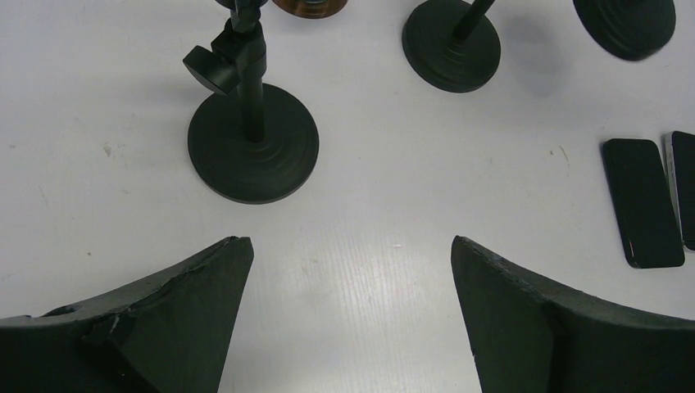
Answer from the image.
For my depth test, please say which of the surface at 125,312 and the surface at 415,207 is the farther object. The surface at 415,207.
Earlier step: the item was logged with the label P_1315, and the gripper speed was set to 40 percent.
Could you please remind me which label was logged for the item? The label was P_1315.
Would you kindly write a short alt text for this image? Dark gripper fingers over a pale table with round black stands and flat dark rectangular objects.
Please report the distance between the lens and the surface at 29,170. 27.9 centimeters.
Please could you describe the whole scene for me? A pale, slightly marked surface fills most of the view, with round black bases standing along the upper part and part of a brownish round object at the top edge. Two flat, dark, phone-like objects lie side by side at the right. Two dark gripper fingers reach in from the lower corners, with nothing held between them.
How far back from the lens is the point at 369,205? 33.2 centimeters.
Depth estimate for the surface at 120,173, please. 29.3 centimeters.
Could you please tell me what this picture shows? It shows a pale tabletop with several round black bases, two dark phone-like rectangles at the right, and two dark gripper fingers in the foreground.
